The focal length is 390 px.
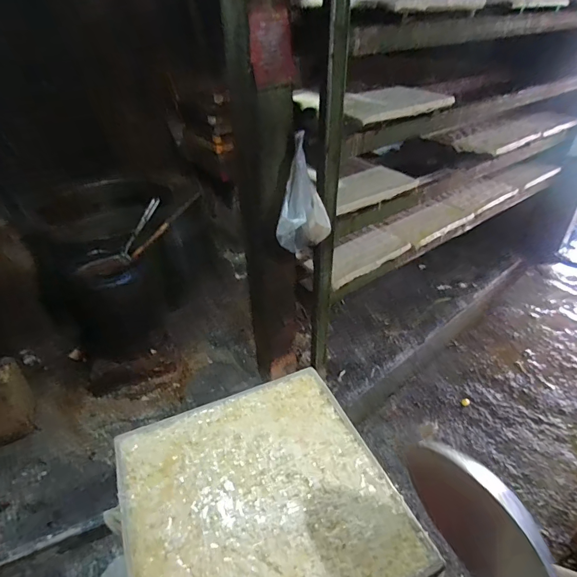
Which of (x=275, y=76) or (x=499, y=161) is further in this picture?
(x=499, y=161)

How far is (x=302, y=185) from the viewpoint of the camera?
135.8 cm

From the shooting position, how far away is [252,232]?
1.603 metres

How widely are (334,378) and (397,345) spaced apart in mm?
476

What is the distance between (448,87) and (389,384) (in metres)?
1.706

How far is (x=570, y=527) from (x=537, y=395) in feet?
2.310

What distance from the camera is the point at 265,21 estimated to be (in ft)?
3.698

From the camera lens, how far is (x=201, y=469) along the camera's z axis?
0.886 meters

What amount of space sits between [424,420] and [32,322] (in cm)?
200.8

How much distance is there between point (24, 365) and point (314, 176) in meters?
1.764

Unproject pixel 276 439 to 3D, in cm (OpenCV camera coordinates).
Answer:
(-2.8, 36.5, 94.9)

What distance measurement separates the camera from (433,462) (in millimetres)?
731

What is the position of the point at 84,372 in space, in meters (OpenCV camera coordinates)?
(-1.104, 0.457, 2.127)

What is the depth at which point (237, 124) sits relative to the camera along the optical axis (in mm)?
1351

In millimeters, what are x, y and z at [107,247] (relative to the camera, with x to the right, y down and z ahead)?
(-1008, -227, 2190)

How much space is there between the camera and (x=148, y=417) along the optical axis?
191.8 centimetres

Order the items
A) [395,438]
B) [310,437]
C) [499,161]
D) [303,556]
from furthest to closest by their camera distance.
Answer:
[499,161] > [395,438] > [310,437] > [303,556]

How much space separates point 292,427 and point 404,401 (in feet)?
3.888

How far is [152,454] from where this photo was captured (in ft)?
3.041

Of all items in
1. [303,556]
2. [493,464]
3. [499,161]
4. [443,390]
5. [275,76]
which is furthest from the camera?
[499,161]

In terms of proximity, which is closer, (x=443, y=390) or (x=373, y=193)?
(x=373, y=193)

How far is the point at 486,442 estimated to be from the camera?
175.2 centimetres

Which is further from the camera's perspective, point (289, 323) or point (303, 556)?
point (289, 323)
